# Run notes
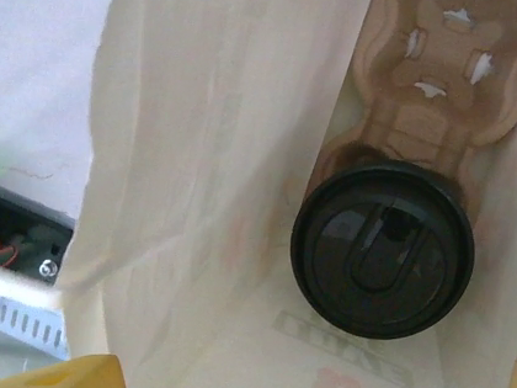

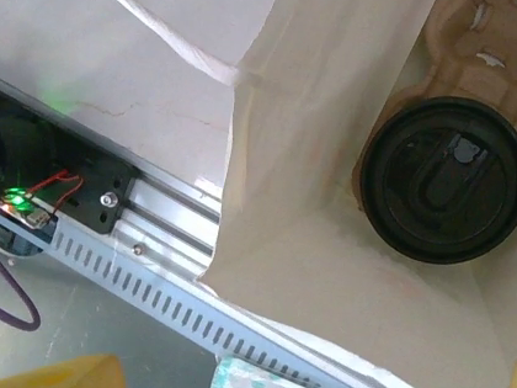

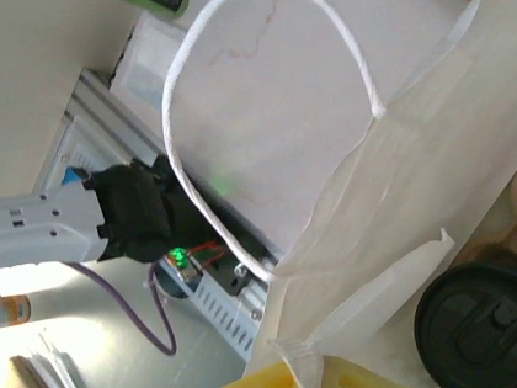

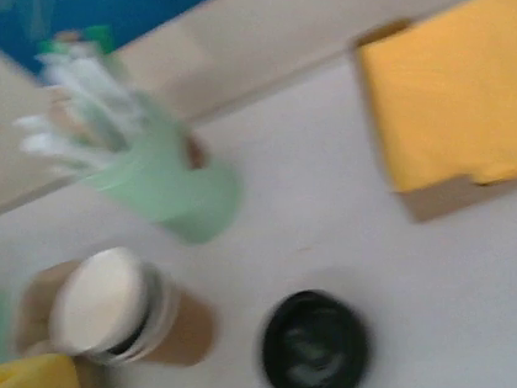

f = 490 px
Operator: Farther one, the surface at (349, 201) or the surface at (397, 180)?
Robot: the surface at (349, 201)
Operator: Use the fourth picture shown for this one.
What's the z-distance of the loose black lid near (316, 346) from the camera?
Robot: 39.0 centimetres
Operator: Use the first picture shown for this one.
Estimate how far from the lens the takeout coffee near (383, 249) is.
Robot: 21.9 centimetres
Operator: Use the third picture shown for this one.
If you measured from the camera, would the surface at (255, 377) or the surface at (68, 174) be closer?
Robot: the surface at (255, 377)
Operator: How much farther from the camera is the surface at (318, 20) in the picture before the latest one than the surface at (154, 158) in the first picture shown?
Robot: 37.3 centimetres
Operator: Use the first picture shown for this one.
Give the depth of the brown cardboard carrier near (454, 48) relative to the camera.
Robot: 31.0 centimetres
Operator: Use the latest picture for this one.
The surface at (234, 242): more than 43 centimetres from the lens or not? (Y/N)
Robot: Y
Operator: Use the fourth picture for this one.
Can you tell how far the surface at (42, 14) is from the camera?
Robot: 58.8 centimetres
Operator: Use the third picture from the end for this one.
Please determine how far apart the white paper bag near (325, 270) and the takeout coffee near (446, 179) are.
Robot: 9.3 centimetres
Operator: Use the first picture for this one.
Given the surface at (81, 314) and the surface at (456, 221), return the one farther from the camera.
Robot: the surface at (456, 221)
